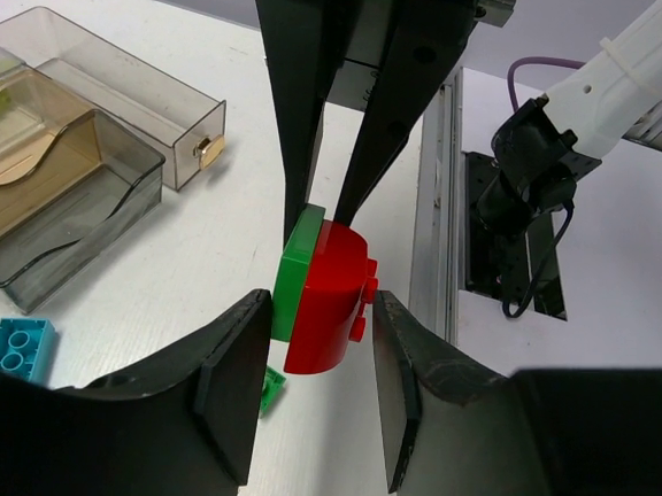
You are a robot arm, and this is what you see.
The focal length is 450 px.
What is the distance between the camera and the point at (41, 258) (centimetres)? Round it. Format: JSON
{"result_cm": 32}
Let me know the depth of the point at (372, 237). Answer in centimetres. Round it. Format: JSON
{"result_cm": 47}
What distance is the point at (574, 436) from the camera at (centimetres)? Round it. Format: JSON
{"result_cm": 3}
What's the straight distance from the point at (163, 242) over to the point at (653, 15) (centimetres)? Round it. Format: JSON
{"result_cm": 44}
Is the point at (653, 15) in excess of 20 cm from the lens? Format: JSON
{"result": true}
